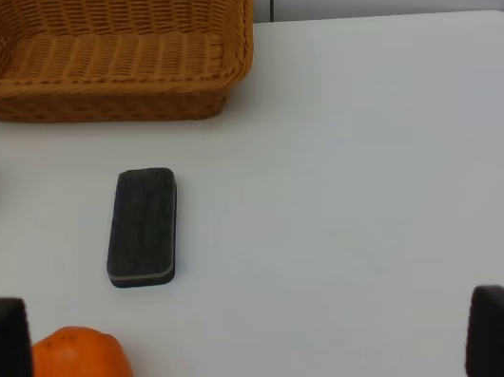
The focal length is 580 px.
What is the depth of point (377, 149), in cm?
52.2
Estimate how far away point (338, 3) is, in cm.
68.4
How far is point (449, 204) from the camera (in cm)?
47.7
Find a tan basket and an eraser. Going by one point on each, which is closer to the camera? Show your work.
Tan basket: pixel (98, 101), depth ≈ 51.8 cm
Eraser: pixel (143, 225), depth ≈ 45.1 cm
Comparison: 45.1 < 51.8
Closer: eraser
